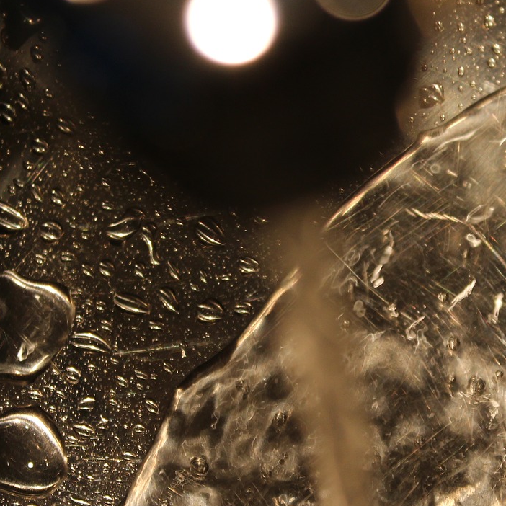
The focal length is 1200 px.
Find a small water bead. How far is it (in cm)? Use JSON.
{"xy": [27, 325], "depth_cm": 17.8}
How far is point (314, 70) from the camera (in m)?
0.184
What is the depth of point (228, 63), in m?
0.186
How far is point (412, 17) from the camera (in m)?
0.183
